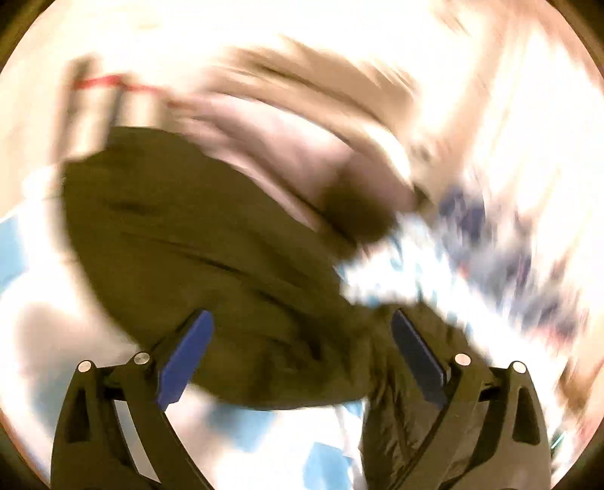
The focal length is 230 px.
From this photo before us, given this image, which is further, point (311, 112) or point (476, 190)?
point (476, 190)

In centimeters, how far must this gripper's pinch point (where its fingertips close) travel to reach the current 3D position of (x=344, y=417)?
19.8

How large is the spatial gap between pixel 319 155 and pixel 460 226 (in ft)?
3.330

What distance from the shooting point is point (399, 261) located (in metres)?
0.648

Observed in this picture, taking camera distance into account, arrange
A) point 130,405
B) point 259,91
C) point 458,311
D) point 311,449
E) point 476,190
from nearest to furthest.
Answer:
1. point 130,405
2. point 311,449
3. point 259,91
4. point 458,311
5. point 476,190

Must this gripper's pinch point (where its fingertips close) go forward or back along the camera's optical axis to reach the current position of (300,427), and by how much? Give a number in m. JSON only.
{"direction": "forward", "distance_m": 0.058}

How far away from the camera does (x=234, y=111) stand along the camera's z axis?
0.214 metres

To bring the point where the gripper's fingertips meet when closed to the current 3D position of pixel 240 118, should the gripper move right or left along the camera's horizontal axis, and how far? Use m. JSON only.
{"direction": "left", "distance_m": 0.061}

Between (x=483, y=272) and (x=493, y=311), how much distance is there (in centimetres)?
24.2

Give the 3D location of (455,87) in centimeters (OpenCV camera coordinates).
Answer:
(84.9, -88.3, 82.9)

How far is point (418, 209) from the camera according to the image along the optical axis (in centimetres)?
85.0

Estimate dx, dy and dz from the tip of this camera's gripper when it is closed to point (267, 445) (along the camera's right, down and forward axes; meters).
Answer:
(-0.028, 0.137, 0.021)

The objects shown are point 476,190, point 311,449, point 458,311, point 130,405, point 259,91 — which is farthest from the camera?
point 476,190

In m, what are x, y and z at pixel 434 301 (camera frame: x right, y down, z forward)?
(0.436, 0.166, 0.656)

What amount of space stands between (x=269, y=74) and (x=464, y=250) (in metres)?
1.160

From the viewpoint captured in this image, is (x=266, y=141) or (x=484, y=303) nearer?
(x=266, y=141)

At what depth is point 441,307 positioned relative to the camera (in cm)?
66.6

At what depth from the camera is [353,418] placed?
0.228 metres

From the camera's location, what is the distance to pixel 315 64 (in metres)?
0.201

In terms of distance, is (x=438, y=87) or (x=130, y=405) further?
(x=438, y=87)

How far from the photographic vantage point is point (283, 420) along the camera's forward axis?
18.2 centimetres

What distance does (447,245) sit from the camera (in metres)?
0.960

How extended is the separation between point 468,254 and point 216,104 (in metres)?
1.227

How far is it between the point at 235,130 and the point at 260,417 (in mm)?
279

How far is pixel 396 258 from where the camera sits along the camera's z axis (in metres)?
0.653

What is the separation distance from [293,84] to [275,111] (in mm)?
46

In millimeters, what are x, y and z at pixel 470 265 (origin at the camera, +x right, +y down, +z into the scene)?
(871, 80, 963)
